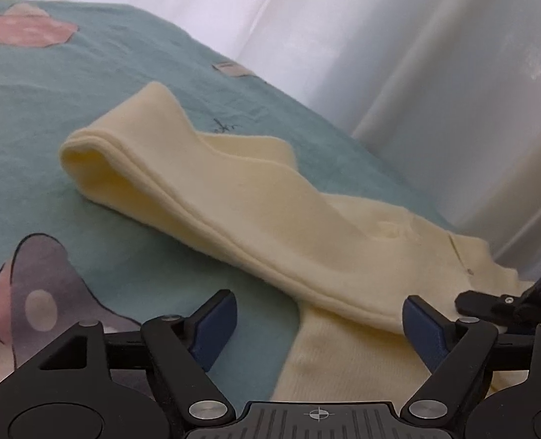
Estimate how far from the lens the curtain at 416,32 is. [millimetres] Digits only. 375
What depth does the camera see the bedsheet at 7,122 at? [millimetres] Digits only. 177
What's the distance to the surface at 271,107 from the camera position? [millimetres] Digits only. 388
How far would I have to move to get from the bedsheet at 7,122 to the curtain at 416,32 in a straight line? [millimetres] Digits only. 416
Camera-wise, the surface at 493,280 or the surface at 189,24, which is closer? surface at 493,280
Does the camera see the surface at 496,239 at a greater distance than the surface at 119,64? Reply YES or NO. YES.
How far is the surface at 271,107 located from the surface at 189,24? [millimetres] Digits only. 243
How far does the surface at 156,29 lie from the point of view of this shot? [millimetres] Digits only. 433
